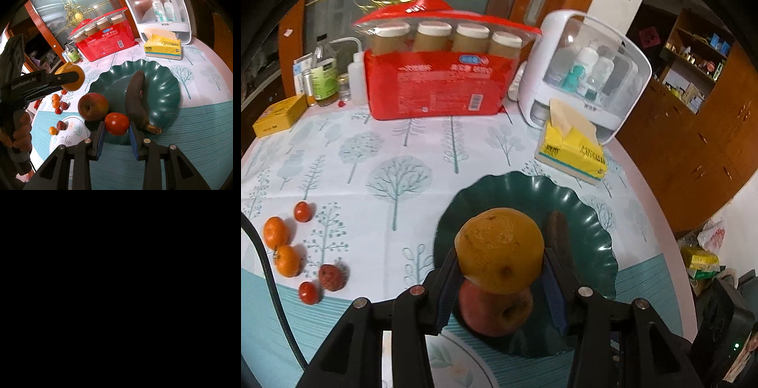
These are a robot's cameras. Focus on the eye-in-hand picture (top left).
[request] Is the red tomato at (117, 123)'s width under 1.5 centimeters?
[reply] No.
[request] what depth is the red tomato at (117, 123) at
Report lengths in centimetres.
[reply] 10.7 centimeters.
[request] Checking: how far is the plate at (167, 90) from my camera right now? Report lengths in centimetres.
[reply] 16.9 centimeters.
